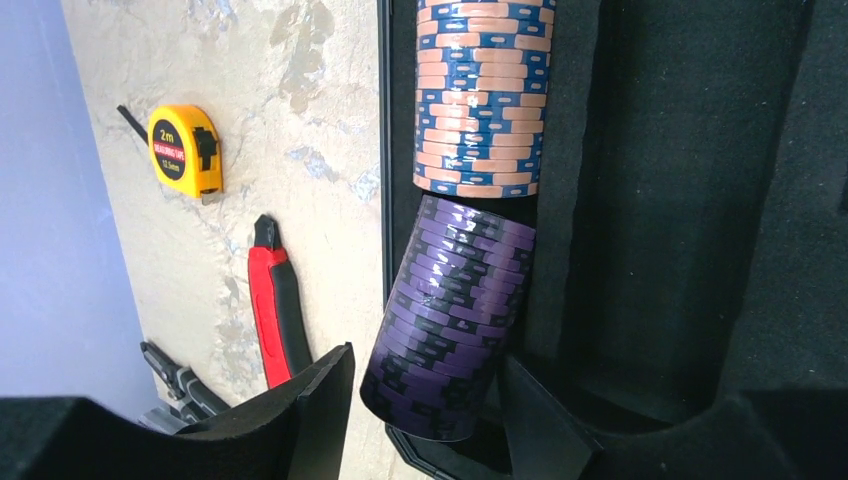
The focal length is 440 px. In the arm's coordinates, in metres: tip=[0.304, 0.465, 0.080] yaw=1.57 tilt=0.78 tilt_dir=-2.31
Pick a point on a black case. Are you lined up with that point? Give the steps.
Black case: at (687, 300)
Spot straight below the gripper: (424, 352)
Gap right in the image: about 0.071 m
Gap up in the image: about 0.023 m
Image right, in the arm's axes = (cos(yaw), sin(yaw)) = (cos(1.57), sin(1.57)) = (0.001, 1.000)
Image up, in the arm's axes = (-sin(yaw), cos(yaw)) = (-1.000, 0.001)
Move = gap right * image right + gap up * image up = 0.071 * (0.001, 1.000) + 0.023 * (-1.000, 0.001) = (-0.023, 0.071) m
New position = tip + move = (0.304, 0.465) + (-0.023, 0.071) = (0.281, 0.536) m
Distance to move = sqrt((-0.023)^2 + 0.071^2) = 0.075 m
Lined up (within 0.02 m)? 0.075 >= 0.02, so no
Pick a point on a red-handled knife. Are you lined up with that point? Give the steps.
Red-handled knife: at (275, 292)
Spot straight below the gripper: (424, 352)
Gap right in the image: about -0.148 m
Gap up in the image: about -0.023 m, ignoring height (the point only appears above the landing spot because of the viewpoint)
Image right, in the arm's axes = (cos(yaw), sin(yaw)) = (cos(1.57), sin(1.57)) = (0.001, 1.000)
Image up, in the arm's axes = (-sin(yaw), cos(yaw)) = (-1.000, 0.001)
Move = gap right * image right + gap up * image up = -0.148 * (0.001, 1.000) + (-0.023) * (-1.000, 0.001) = (0.023, -0.148) m
New position = tip + move = (0.304, 0.465) + (0.023, -0.148) = (0.327, 0.317) m
Distance to move = sqrt(0.023^2 + (-0.148)^2) = 0.150 m
Lined up (within 0.02 m)? 0.150 >= 0.02, so no
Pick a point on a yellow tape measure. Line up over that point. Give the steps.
Yellow tape measure: at (181, 135)
Spot straight below the gripper: (424, 352)
Gap right in the image: about -0.215 m
Gap up in the image: about 0.072 m
Image right, in the arm's axes = (cos(yaw), sin(yaw)) = (cos(1.57), sin(1.57)) = (0.001, 1.000)
Image up, in the arm's axes = (-sin(yaw), cos(yaw)) = (-1.000, 0.001)
Move = gap right * image right + gap up * image up = -0.215 * (0.001, 1.000) + 0.072 * (-1.000, 0.001) = (-0.072, -0.215) m
New position = tip + move = (0.304, 0.465) + (-0.072, -0.215) = (0.232, 0.250) m
Distance to move = sqrt((-0.072)^2 + (-0.215)^2) = 0.227 m
Lined up before moving (within 0.02 m)? 0.227 >= 0.02, so no
